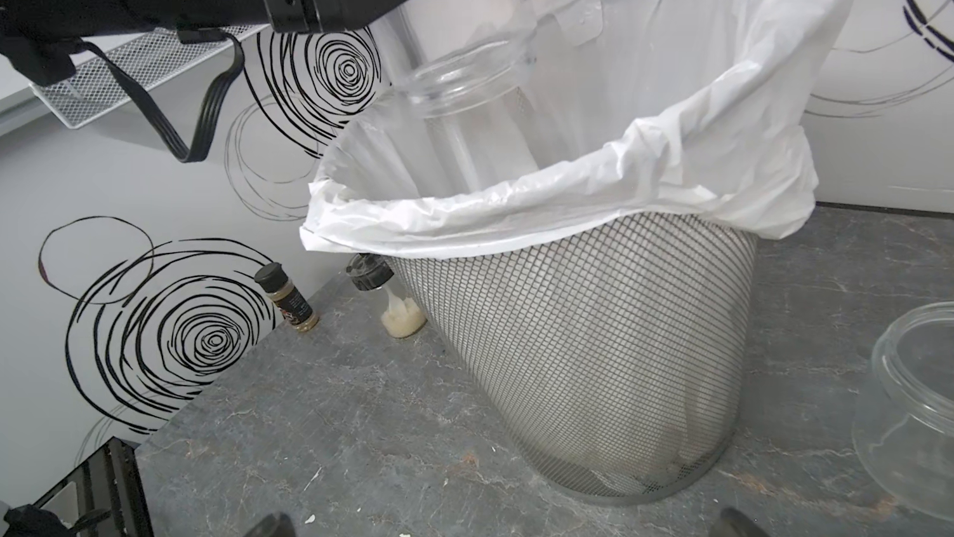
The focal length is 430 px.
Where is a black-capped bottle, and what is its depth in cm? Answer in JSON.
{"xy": [272, 278], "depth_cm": 62.4}
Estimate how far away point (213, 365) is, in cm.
73.0
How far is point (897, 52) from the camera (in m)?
0.395
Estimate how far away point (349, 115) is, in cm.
80.6
